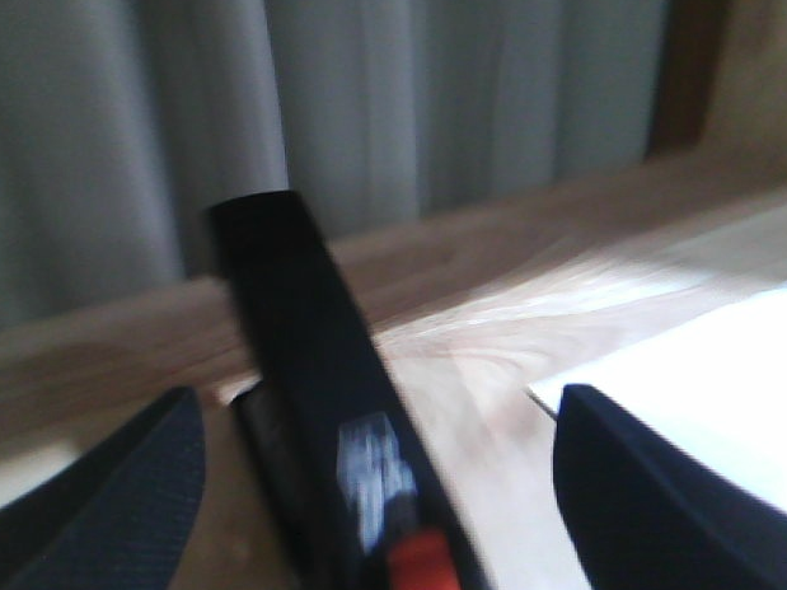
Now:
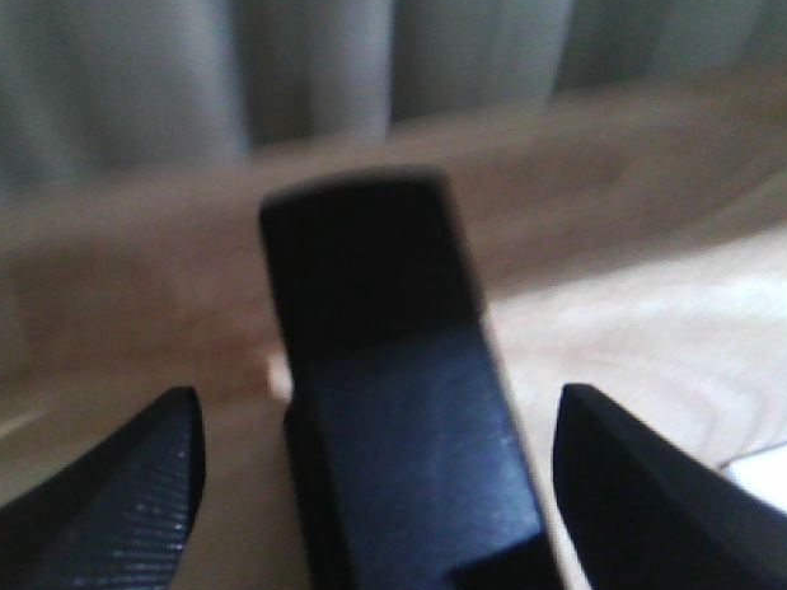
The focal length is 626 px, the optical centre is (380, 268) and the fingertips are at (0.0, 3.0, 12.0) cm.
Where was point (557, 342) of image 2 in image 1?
[417, 349]
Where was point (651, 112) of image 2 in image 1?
[473, 219]
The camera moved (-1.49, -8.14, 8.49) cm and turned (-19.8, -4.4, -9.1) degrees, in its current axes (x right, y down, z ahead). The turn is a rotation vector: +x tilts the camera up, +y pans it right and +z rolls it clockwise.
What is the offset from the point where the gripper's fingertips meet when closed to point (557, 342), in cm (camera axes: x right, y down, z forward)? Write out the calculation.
Match in image 1: (417, 349)
Lens distortion: small
With the camera's turn undone = (417, 349) rotated by (19.8, 4.4, 9.1) degrees = (471, 140)
Disparity in y = 140 - 342 = -202 px
Pixels from centre = 140 - 268 = -128 px
Depth = (focal length * move down - pixels from centre * move ahead) / disparity = (626 * (-8.14) - (-128) * 8.49) / (-202) = (-5095.64 - (-1086.72)) / (-202) = -4008.92 / (-202) = 19.8 cm
Right of the camera = (x - centre x) * depth / focal length = (557 - 380) * 19.8 / 626 = 5.6 cm
Down from the camera = (y - centre y) * depth / focal length = (342 - 268) * 19.8 / 626 = 2.3 cm
Offset = (right, down, depth) - fingertips = (5.6, 2.3, 19.8) - (0.0, 3.0, 12.0) = (5.6, -0.7, 7.8) cm
Between the fingers? no
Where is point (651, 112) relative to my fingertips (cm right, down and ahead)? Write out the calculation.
Match in image 1: (473, 219)
Lens distortion: small
With the camera's turn undone = (473, 219) rotated by (19.8, 4.4, 9.1) degrees = (560, 6)
Disparity in y = 6 - 112 = -106 px
Pixels from centre = 6 - 268 = -262 px
Depth = (focal length * move down - pixels from centre * move ahead) / disparity = (626 * (-8.14) - (-262) * 8.49) / (-106) = (-5095.64 - (-2224.38)) / (-106) = -2871.26 / (-106) = 27.1 cm
Right of the camera = (x - centre x) * depth / focal length = (651 - 380) * 27.1 / 626 = 11.7 cm
Down from the camera = (y - centre y) * depth / focal length = (112 - 268) * 27.1 / 626 = -6.8 cm
Offset = (right, down, depth) - fingertips = (11.7, -6.8, 27.1) - (0.0, 3.0, 12.0) = (11.7, -9.8, 15.1) cm
Between the fingers? no
